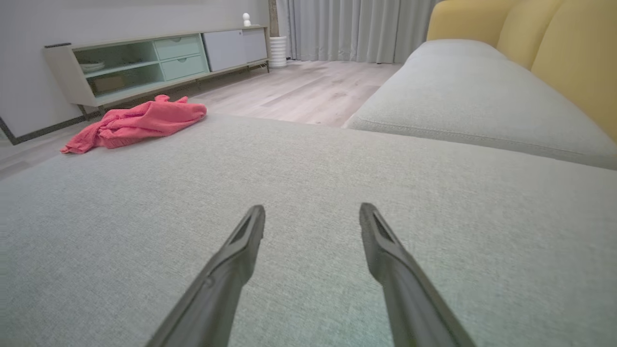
<question>am i right that pixel (52, 263) is further from camera than pixel (78, 145)
1. No
2. Yes</question>
<answer>1</answer>
<question>am i right that pixel (232, 203) is further from camera than pixel (439, 130)
1. Yes
2. No</question>
<answer>2</answer>
<question>am i right that pixel (181, 193) is further from camera than pixel (249, 46)
1. Yes
2. No</question>
<answer>2</answer>
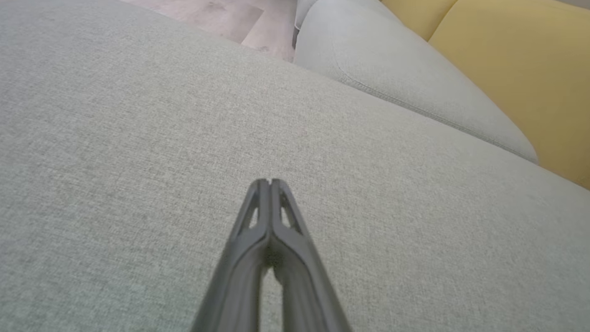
<question>am i right that pixel (337, 15) is further from camera than pixel (57, 38)
1. Yes
2. No</question>
<answer>1</answer>
<question>am i right that pixel (293, 267) is further from camera than pixel (369, 181)
1. Yes
2. No</question>
<answer>2</answer>
<question>am i right that pixel (583, 58) is further from camera than pixel (426, 146)
1. Yes
2. No</question>
<answer>1</answer>
